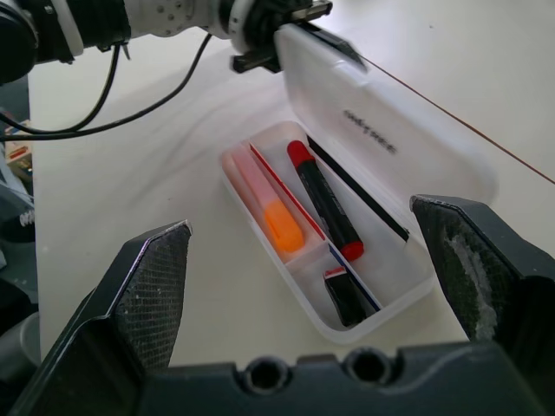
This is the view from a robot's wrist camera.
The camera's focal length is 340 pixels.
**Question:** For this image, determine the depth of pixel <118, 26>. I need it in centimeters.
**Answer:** Roughly 25.2 cm from the viewpoint.

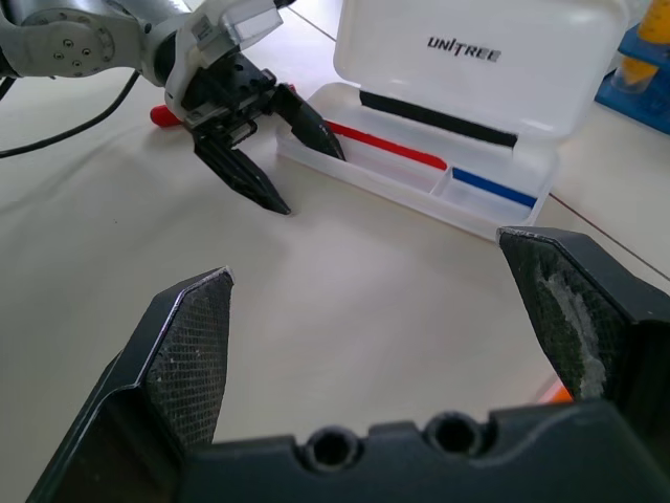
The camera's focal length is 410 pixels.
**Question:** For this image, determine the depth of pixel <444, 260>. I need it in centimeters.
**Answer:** Roughly 25.8 cm from the viewpoint.

